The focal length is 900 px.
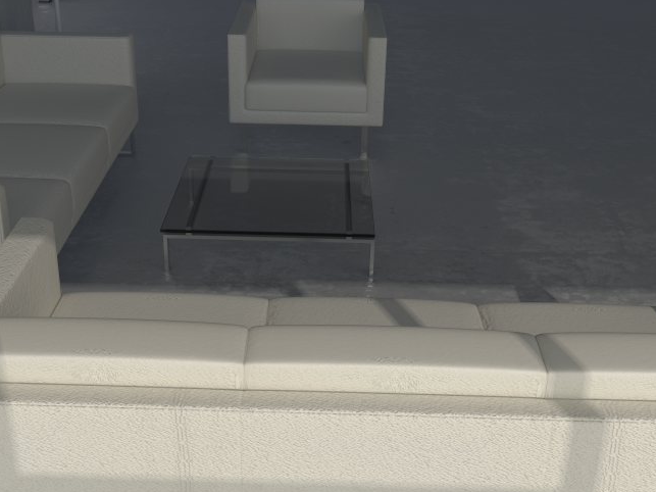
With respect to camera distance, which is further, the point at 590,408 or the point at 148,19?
the point at 148,19

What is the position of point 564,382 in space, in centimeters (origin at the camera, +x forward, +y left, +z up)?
(172, -44, -25)

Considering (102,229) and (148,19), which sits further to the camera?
(148,19)

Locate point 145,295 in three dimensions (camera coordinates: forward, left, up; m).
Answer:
(2.44, 0.49, -0.13)

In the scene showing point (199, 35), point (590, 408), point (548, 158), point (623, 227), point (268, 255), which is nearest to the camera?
point (590, 408)

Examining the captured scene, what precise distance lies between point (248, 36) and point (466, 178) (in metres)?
1.24

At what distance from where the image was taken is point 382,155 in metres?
4.46

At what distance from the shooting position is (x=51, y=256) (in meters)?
2.36

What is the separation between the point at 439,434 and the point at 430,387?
0.29 feet

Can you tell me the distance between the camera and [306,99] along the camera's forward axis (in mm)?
4290

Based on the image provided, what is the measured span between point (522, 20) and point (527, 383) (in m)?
5.97

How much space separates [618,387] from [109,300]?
1.33 metres

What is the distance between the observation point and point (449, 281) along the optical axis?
11.0ft

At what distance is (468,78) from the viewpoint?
225 inches

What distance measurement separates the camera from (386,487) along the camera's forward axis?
175 cm

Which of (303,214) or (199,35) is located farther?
(199,35)

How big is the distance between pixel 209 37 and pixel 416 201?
10.2 feet

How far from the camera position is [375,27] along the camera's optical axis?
14.3 feet

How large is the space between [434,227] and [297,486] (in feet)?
6.97

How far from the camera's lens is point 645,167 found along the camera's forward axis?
14.4ft

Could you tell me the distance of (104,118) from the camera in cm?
375

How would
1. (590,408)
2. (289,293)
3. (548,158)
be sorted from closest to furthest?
(590,408) → (289,293) → (548,158)

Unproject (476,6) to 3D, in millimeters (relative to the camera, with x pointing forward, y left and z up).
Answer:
(7647, -1272, 2042)
